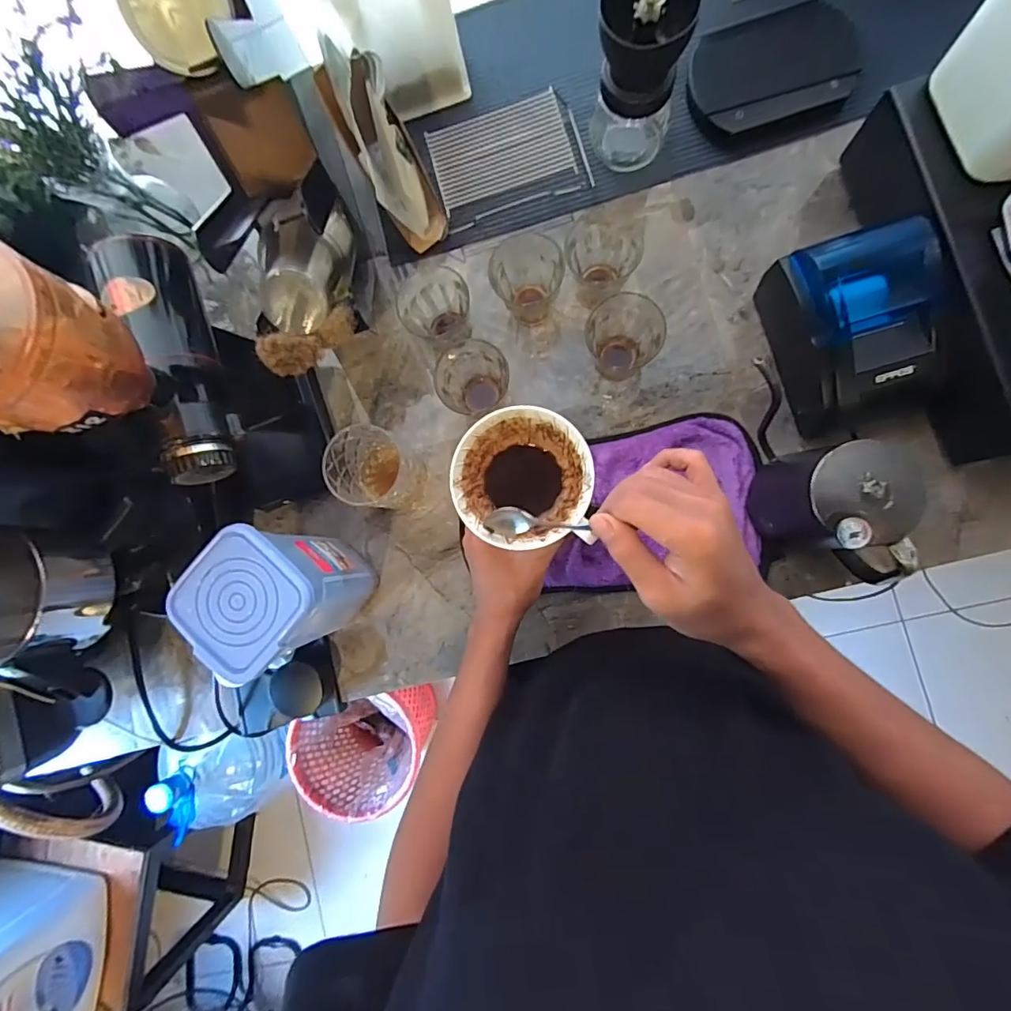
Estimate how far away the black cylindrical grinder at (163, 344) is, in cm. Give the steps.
Endpoints: (127, 235), (220, 481)
Physical size ≈ 23.3 cm
Apparent size = √((220 - 127)² + (481 - 235)²) = 263 px
Focal length ≈ 500 px
Distance from the camera = focal length × physical size / apparent size = 500 × 23.3 / 263 = 44.3 cm
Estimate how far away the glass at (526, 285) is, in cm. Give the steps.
Endpoints: (526, 232), (526, 326)
Physical size ≈ 10.5 cm
Apparent size = 326 - 232 = 94 px
Distance from the camera = focal length × physical size / apparent size = 500 × 10.5 / 94 = 55.9 cm
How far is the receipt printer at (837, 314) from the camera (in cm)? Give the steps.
Endpoints: (764, 334), (945, 273)
Physical size ≈ 19.1 cm
Apparent size = √((945 - 764)² + (334 - 273)²) = 191 px
Distance from the camera = focal length × physical size / apparent size = 500 × 19.1 / 191 = 50.0 cm
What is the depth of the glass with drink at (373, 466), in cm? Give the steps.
Endpoints: (321, 466), (425, 466)
Physical size ≈ 11.5 cm
Apparent size = 425 - 321 = 104 px
Distance from the camera = focal length × physical size / apparent size = 500 × 11.5 / 104 = 55.3 cm
